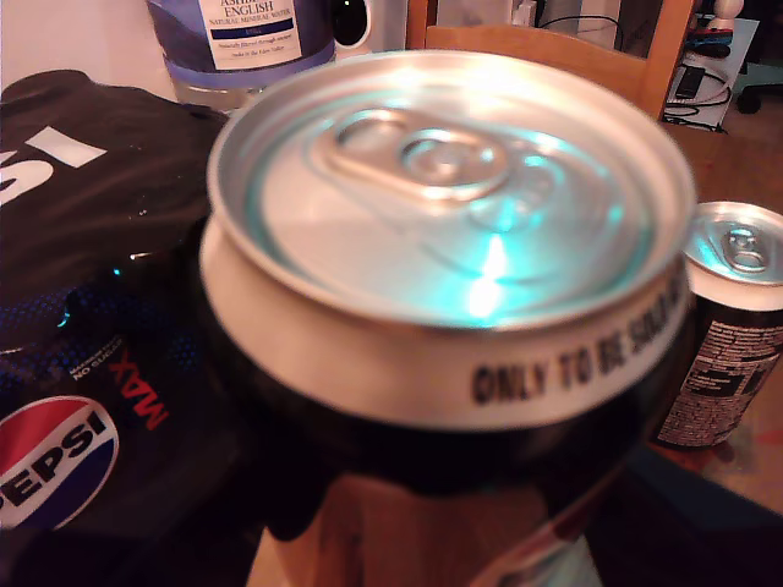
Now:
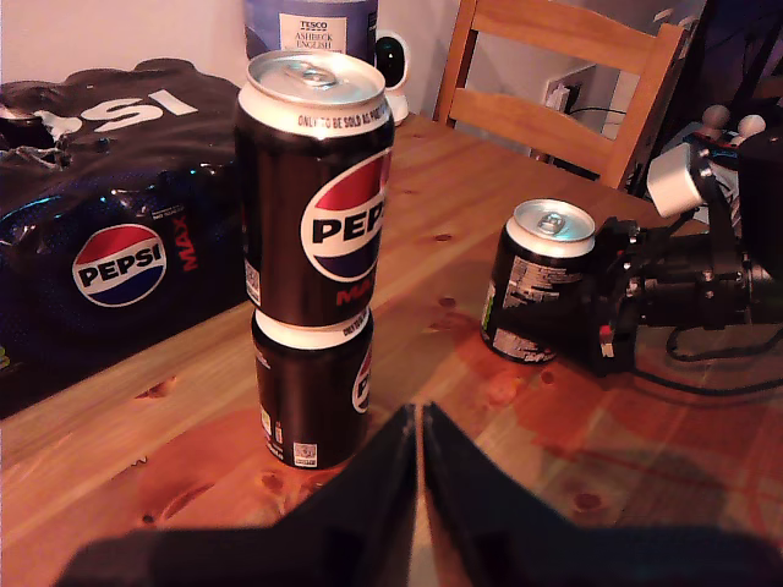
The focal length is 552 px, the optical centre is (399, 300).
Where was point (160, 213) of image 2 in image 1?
[85, 366]
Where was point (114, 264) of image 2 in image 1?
[28, 474]
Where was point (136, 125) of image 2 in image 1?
[14, 202]
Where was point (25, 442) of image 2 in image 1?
out of view
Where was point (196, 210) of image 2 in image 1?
[144, 335]
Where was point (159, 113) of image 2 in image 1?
[47, 171]
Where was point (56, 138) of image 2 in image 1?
out of view
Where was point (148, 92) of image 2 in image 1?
[25, 136]
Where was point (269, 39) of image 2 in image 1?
[185, 13]
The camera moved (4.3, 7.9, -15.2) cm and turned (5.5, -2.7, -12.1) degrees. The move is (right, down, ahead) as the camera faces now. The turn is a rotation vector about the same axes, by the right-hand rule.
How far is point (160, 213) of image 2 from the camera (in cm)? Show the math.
Match in image 1: (85, 366)
Lens distortion: small
Corrected for the turn = (85, 366) rotated by (-5.5, 2.7, 12.1) degrees = (103, 354)
Disparity in y = 354 - 213 = 141 px
Pixels from centre = 354 - 300 = 54 px
Depth = (focal length × move down - pixels from centre × move ahead) / disparity = (552 × 7.9 - 54 × (-15.2)) / 141 = (4360.8 - (-820.8)) / 141 = 5181.6 / 141 = 36.7 cm
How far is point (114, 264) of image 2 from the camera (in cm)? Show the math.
Match in image 1: (28, 474)
Lens distortion: small
Corrected for the turn = (28, 474) rotated by (-5.5, 2.7, 12.1) degrees = (22, 447)
Disparity in y = 447 - 264 = 183 px
Pixels from centre = 447 - 300 = 147 px
Depth = (focal length × move down - pixels from centre × move ahead) / disparity = (552 × 7.9 - 147 × (-15.2)) / 183 = (4360.8 - (-2234.4)) / 183 = 6595.2 / 183 = 36.0 cm
